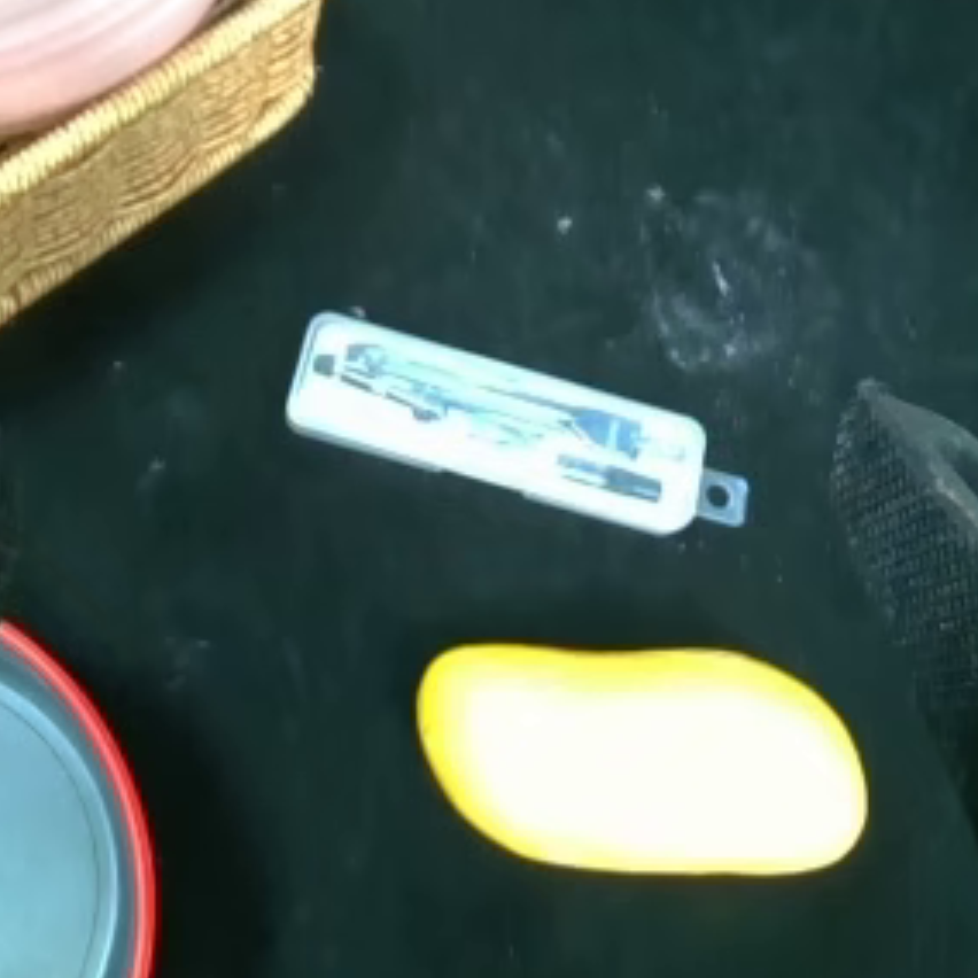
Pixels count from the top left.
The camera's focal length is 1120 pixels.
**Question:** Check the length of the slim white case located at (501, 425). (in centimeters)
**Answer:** 15 centimeters

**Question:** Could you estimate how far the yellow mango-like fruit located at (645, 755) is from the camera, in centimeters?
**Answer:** 28 centimeters

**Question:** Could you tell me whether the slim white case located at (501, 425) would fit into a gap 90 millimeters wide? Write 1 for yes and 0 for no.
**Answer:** 1

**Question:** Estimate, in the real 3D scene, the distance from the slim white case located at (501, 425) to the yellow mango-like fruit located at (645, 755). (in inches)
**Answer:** 4 inches

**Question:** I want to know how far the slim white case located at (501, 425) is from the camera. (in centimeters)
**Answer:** 33 centimeters

